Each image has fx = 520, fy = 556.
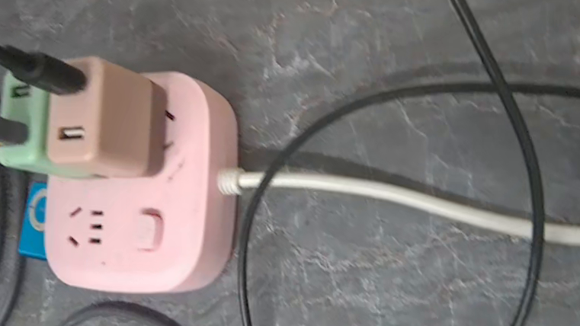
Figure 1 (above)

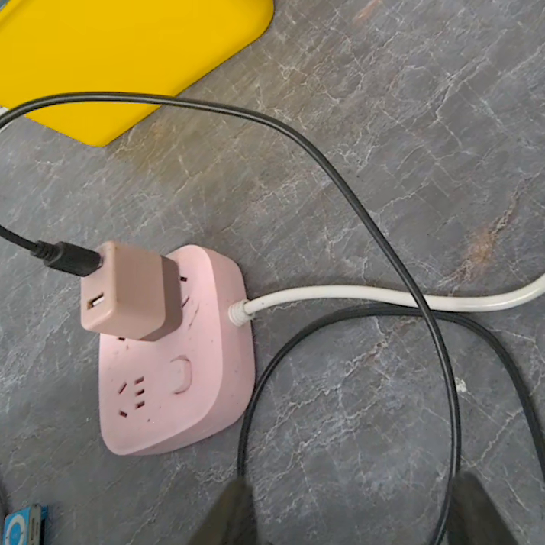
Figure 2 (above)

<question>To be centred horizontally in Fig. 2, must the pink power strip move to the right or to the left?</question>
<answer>right</answer>
